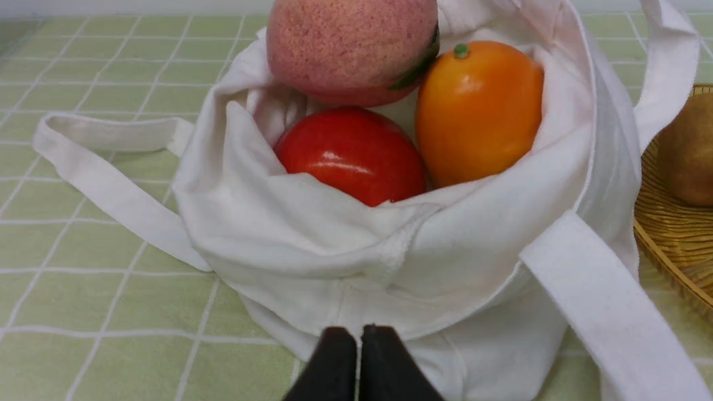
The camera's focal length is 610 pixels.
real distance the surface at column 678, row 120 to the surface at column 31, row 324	14 inches
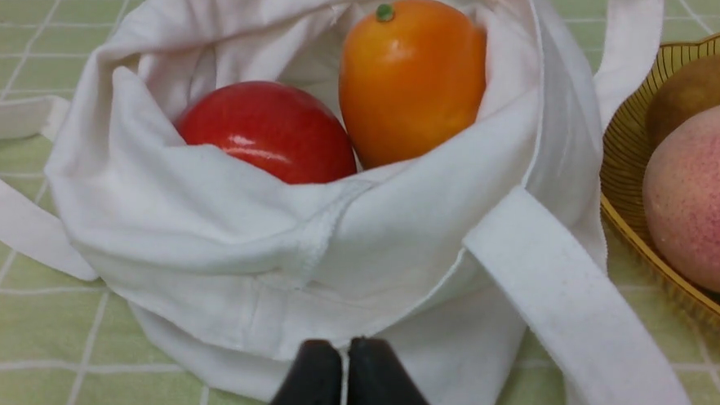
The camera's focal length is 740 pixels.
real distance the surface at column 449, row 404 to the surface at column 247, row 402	3 inches
